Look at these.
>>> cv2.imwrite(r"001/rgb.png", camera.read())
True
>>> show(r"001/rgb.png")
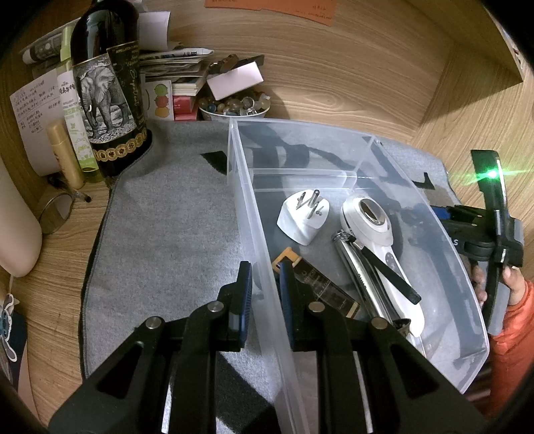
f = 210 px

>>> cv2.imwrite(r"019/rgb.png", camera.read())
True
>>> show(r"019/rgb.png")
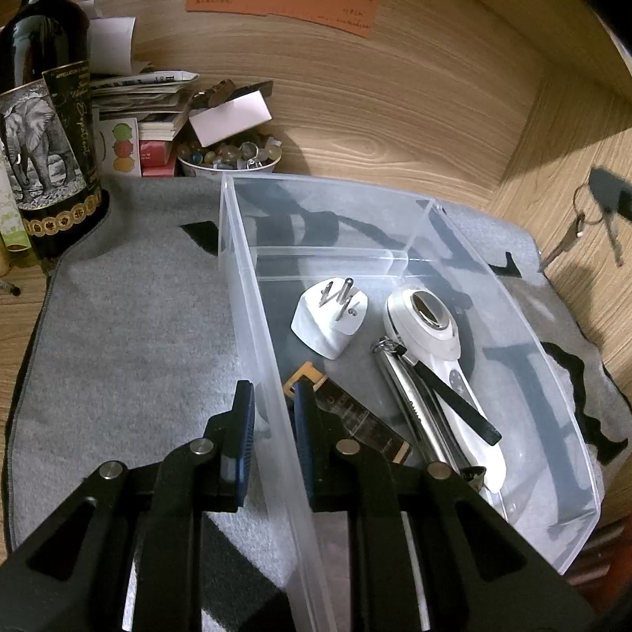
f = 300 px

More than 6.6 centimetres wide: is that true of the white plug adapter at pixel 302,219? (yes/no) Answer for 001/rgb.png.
No
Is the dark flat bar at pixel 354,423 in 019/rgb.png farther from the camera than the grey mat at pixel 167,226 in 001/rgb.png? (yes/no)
No
